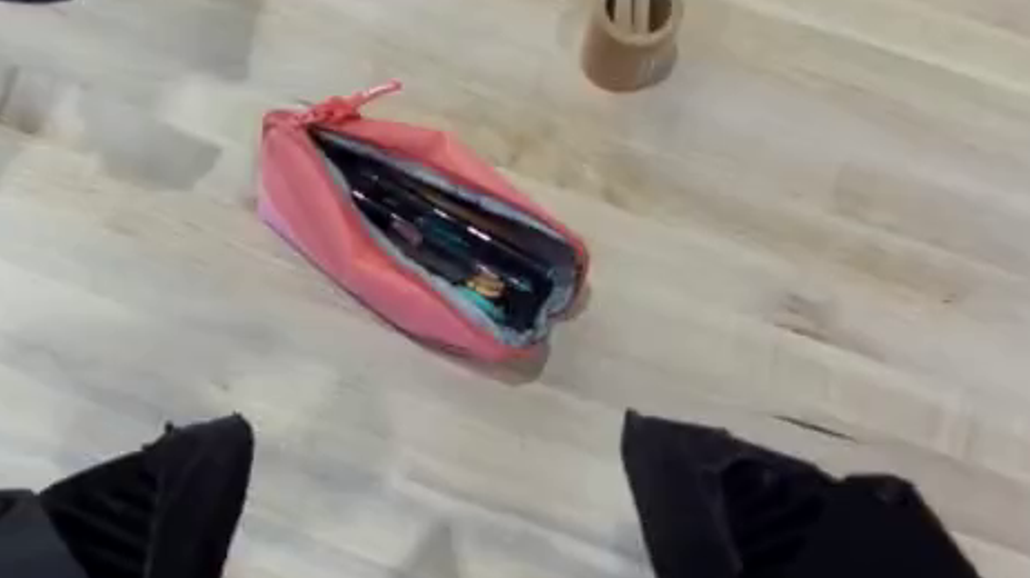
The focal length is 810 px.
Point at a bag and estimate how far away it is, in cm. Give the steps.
Location: (419, 221)
Edge pixels: (280, 110), (548, 337)
Apparent size = √((548 − 280)² + (337 − 110)²) = 351 px
Real size ≈ 21.4 cm
Depth = focal length × real size ÷ apparent size = 810 × 21.4 ÷ 351 = 49.4 cm
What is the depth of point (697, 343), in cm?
54.1
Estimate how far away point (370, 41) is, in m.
0.593
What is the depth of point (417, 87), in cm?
58.5
